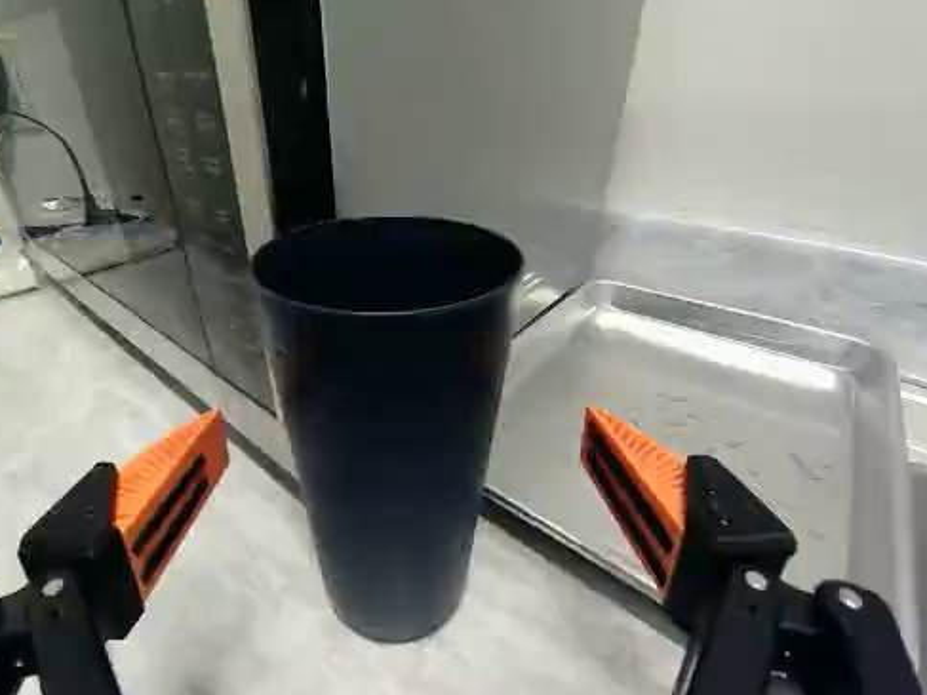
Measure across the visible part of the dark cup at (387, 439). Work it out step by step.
Real span ~ 17.6 cm
Edge pixels: (387, 218), (387, 640)
Span in pixels = 640 - 218 = 422 px
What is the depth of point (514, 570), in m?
0.226
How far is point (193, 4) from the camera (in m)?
0.154
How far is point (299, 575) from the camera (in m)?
0.224
